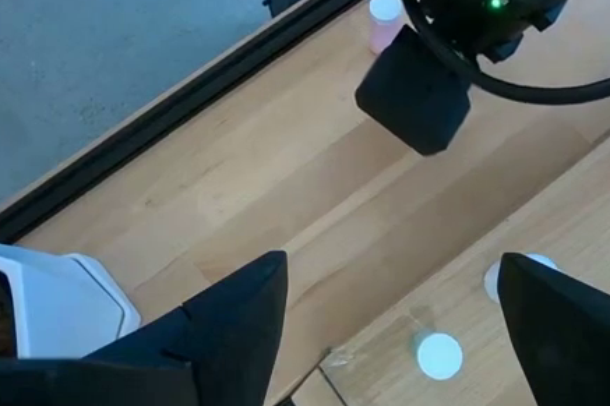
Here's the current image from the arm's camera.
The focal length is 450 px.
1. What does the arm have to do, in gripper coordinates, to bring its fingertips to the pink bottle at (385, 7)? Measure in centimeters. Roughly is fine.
Right by 2 centimeters, up by 8 centimeters, forward by 31 centimeters
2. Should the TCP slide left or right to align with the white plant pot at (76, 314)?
Left
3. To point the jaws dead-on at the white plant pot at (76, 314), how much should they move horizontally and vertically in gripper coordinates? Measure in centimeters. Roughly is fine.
Left by 19 centimeters, down by 12 centimeters
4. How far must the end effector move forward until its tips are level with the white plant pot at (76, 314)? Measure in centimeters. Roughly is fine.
15 centimeters
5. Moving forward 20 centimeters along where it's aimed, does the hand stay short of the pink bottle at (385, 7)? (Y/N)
Y
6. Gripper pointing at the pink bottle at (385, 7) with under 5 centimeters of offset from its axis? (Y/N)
N
